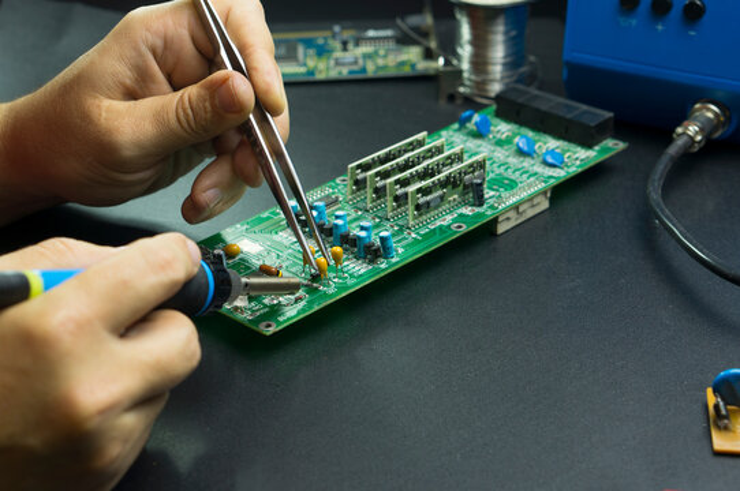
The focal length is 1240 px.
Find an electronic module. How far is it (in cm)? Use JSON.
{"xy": [414, 201], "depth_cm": 50.9}
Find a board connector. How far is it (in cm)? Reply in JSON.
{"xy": [555, 115], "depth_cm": 57.6}
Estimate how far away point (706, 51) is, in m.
0.56
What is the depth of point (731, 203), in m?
0.55
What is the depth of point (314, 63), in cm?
68.4
